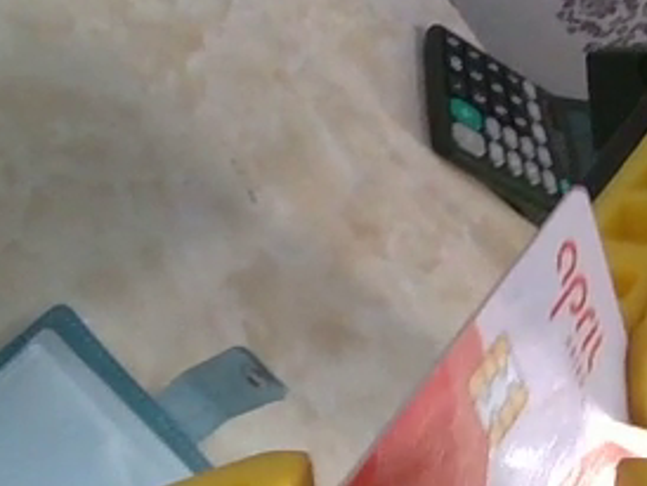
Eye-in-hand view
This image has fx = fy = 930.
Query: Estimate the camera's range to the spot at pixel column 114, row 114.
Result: Maybe 35.6 cm.
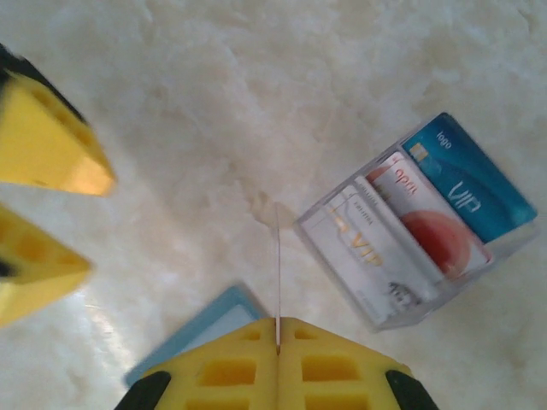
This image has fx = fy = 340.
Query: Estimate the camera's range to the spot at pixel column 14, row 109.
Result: Maybe 14.3 cm.
